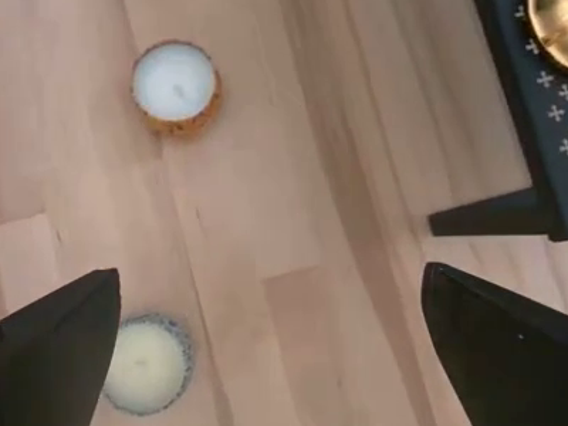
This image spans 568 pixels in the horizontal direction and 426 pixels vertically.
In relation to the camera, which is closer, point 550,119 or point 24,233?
point 550,119

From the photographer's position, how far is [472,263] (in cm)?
35.3

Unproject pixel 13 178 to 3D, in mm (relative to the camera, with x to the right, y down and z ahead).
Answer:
(-196, -25, 313)

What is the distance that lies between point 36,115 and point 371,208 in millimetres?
255

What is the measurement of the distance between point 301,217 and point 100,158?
153 millimetres

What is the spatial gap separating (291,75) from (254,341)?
0.196m

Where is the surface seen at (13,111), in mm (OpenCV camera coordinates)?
(-199, -75, 317)

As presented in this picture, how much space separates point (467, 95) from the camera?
1.189ft

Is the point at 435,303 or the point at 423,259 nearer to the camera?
the point at 435,303

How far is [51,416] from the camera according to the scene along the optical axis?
69 mm

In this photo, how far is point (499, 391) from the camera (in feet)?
0.283

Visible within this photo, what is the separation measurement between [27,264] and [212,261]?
0.432ft

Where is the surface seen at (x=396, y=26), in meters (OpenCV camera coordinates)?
(0.085, -0.142, 0.359)

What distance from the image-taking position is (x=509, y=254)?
0.356 metres

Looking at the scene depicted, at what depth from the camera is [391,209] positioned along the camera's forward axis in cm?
34.8

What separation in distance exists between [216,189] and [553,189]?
0.203 metres

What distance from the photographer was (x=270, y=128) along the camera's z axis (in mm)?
341

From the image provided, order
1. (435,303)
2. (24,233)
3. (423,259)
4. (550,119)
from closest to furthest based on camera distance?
(435,303) < (550,119) < (24,233) < (423,259)

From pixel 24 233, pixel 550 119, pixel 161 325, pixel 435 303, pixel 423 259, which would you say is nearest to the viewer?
pixel 435 303

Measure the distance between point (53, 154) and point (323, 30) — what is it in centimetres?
22.1

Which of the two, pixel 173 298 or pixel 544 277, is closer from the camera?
pixel 173 298

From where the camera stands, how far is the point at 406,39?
14.15 inches

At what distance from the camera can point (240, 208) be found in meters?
0.334
